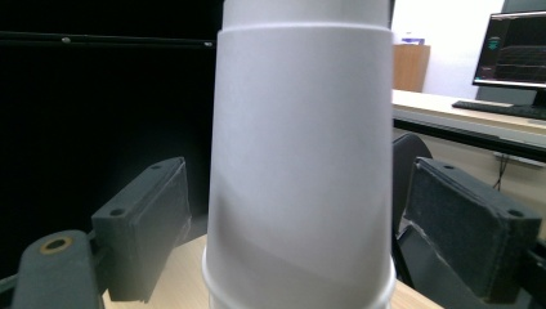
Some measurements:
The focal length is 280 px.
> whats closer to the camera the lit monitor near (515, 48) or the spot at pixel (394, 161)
The spot at pixel (394, 161).
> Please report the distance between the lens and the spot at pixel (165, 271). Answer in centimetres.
48.8 cm.
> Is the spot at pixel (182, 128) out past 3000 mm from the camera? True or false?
False.
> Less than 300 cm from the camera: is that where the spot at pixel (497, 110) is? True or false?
True.
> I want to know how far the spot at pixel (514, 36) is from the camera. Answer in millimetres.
1322 mm.
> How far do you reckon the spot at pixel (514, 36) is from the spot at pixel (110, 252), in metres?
1.823 m.
